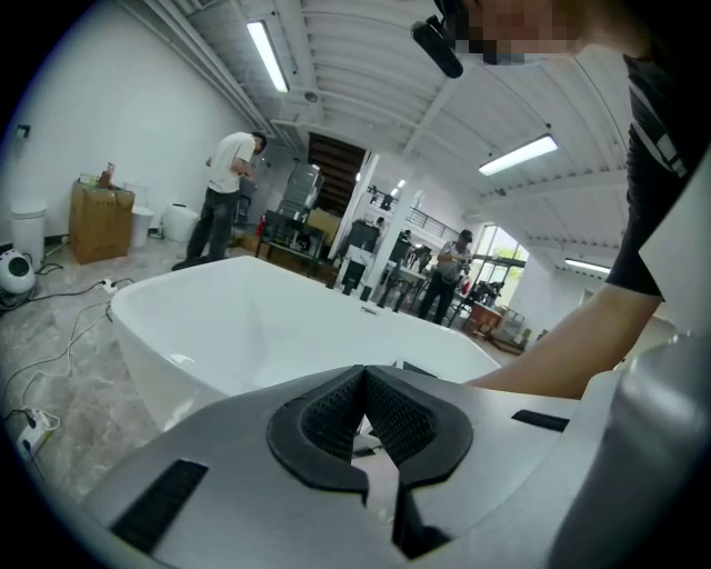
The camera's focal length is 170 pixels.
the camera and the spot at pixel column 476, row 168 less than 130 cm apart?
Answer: no
